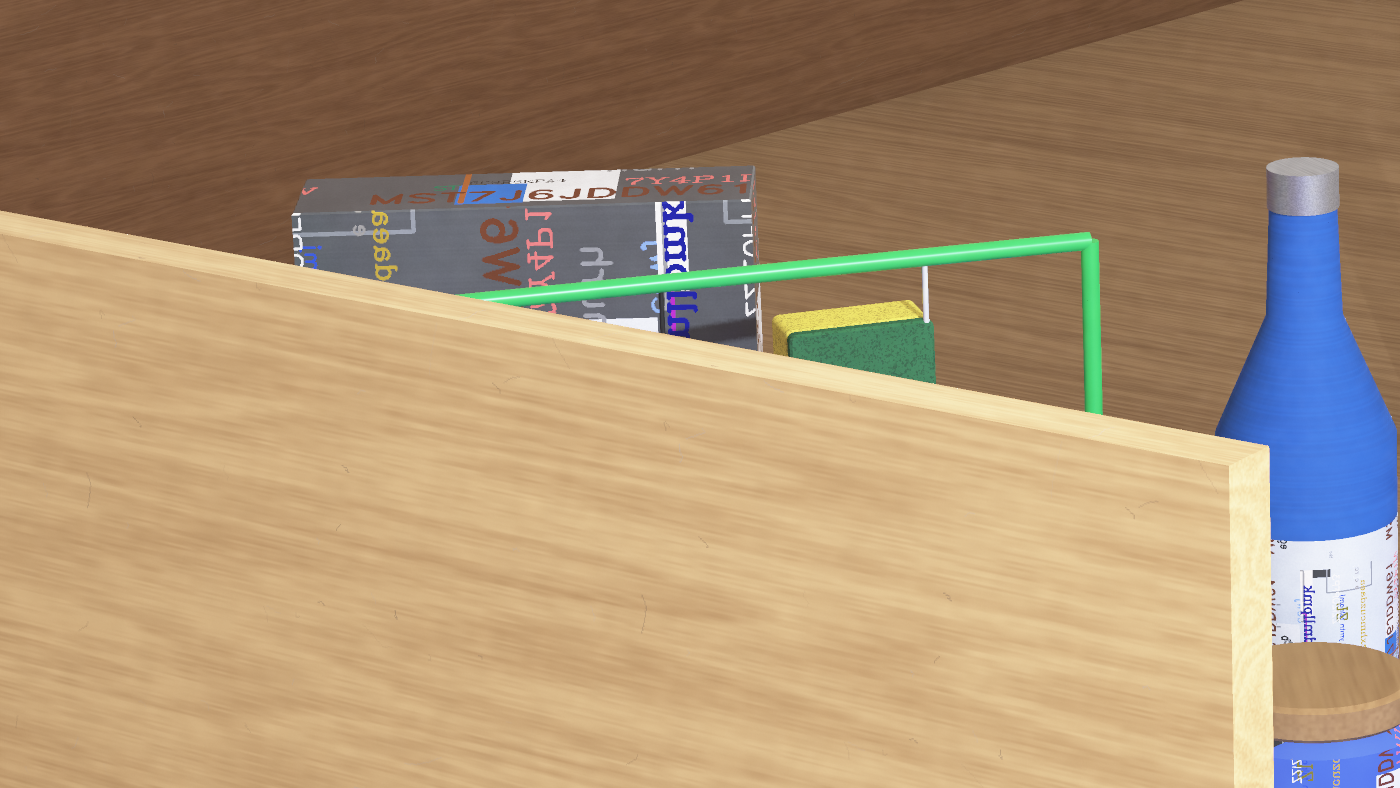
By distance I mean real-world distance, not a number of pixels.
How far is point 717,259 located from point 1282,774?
335mm

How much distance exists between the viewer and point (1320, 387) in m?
2.374

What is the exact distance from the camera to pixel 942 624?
5.313 ft

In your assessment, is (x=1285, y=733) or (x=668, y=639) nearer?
(x=668, y=639)

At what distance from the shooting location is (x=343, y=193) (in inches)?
96.62

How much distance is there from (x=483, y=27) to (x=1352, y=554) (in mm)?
3980

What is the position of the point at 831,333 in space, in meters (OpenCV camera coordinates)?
(0.054, -0.025, 2.342)

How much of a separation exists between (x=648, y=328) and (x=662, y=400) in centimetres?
77.3

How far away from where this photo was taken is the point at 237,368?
1.769 m

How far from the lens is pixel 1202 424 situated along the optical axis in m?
5.521

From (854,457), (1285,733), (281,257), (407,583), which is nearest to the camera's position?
(854,457)

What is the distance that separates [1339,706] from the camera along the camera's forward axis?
2.290m

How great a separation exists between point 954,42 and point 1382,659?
451.0cm

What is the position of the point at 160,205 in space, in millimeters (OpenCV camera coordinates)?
(-569, -199, 6044)

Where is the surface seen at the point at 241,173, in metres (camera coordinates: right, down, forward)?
(-0.489, -0.235, 6.111)

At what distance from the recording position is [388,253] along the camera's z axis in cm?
243.0

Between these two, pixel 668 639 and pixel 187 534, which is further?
pixel 187 534

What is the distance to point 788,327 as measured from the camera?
2350 millimetres

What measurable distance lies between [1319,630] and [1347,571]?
2.8 centimetres

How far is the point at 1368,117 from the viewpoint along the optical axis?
6589 mm

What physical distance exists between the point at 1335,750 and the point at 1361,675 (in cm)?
4.4

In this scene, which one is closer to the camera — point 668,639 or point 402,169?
point 668,639

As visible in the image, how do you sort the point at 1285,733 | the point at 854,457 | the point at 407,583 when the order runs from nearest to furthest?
the point at 854,457, the point at 407,583, the point at 1285,733
